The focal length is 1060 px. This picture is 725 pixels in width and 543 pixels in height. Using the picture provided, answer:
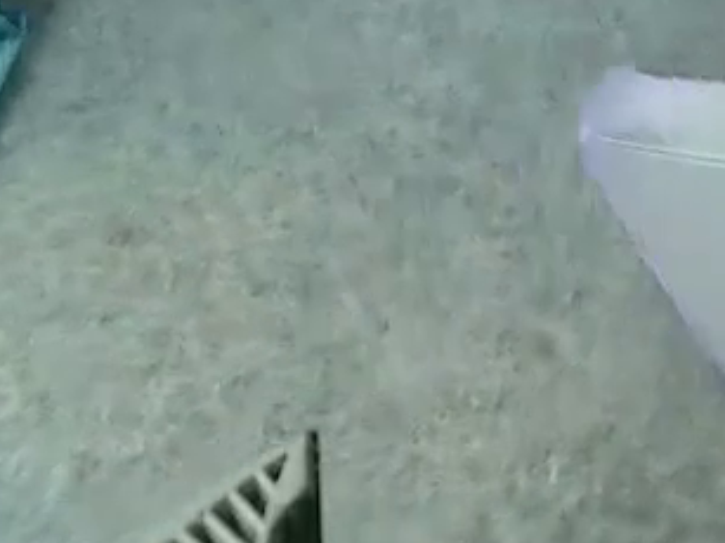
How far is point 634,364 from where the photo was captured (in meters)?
0.36

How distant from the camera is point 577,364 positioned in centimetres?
36.8

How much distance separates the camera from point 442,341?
14.98 inches

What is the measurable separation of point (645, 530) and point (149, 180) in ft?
0.78

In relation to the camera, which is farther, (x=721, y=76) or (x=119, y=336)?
(x=721, y=76)

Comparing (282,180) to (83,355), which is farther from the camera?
(282,180)

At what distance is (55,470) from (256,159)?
14.7 centimetres

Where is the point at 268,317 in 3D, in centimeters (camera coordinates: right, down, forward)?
(-3.5, 1.7, 39.6)

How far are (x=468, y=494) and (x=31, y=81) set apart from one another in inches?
10.81

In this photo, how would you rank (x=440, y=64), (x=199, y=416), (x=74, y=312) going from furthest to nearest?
(x=440, y=64)
(x=74, y=312)
(x=199, y=416)

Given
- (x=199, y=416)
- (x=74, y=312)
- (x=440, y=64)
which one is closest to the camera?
(x=199, y=416)

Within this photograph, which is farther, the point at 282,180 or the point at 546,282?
the point at 282,180

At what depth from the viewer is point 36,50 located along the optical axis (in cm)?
49.3

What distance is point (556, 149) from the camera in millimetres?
422

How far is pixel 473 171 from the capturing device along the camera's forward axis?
42.1 cm

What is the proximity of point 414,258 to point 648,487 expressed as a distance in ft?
0.40

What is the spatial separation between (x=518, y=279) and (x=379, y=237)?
0.06 meters

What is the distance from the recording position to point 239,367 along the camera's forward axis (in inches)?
15.17

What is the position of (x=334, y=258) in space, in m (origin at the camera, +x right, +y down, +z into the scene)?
(-0.011, -0.005, 0.407)

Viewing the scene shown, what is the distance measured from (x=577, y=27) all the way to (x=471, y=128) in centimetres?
7.1

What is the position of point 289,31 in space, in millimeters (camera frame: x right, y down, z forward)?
(-32, -106, 478)

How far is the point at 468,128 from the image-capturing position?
1.422 feet

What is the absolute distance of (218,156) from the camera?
1.453 feet
